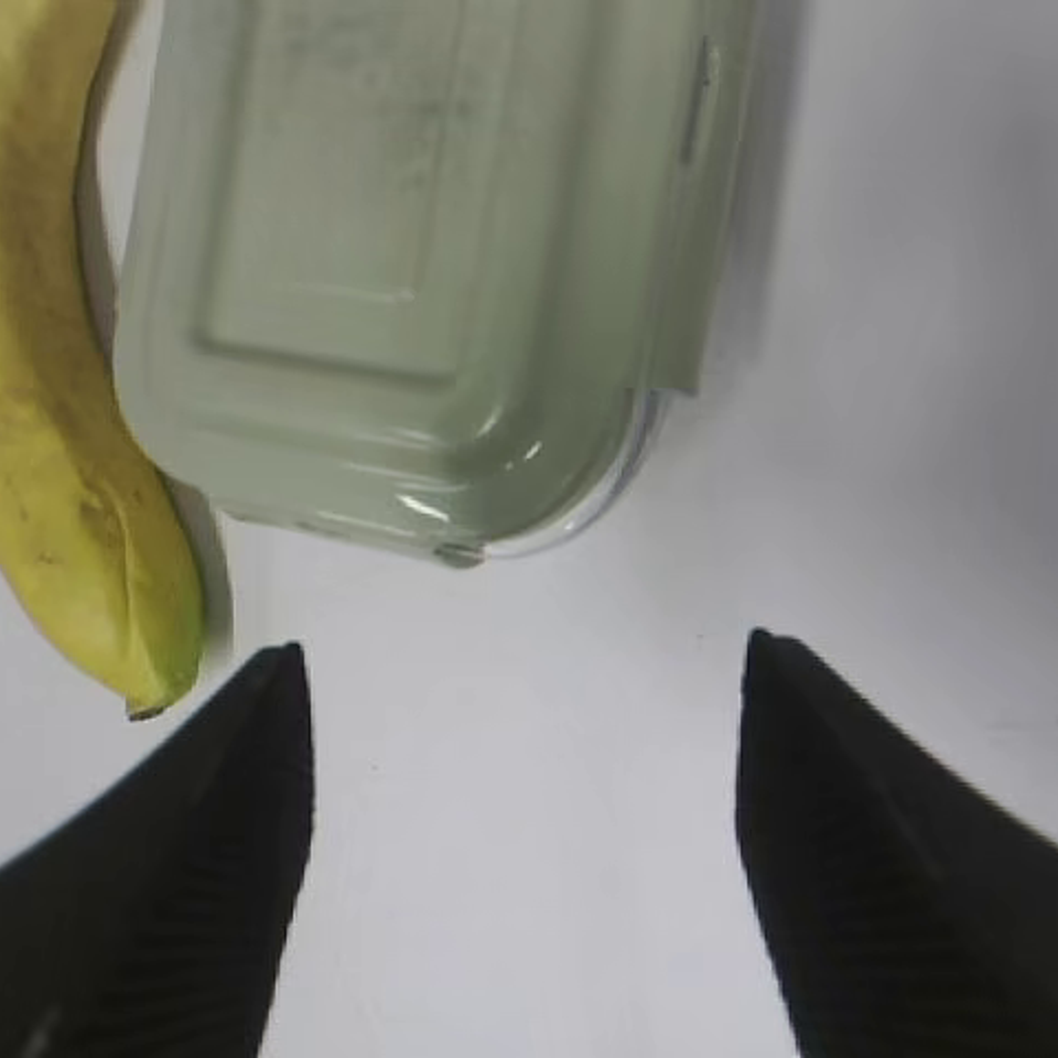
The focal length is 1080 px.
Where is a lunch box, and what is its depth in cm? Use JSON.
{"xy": [419, 245], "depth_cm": 16.9}
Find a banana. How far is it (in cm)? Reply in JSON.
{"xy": [9, 355], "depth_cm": 24.5}
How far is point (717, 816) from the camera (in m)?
0.205
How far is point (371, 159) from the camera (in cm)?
17.4
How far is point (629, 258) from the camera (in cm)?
15.9
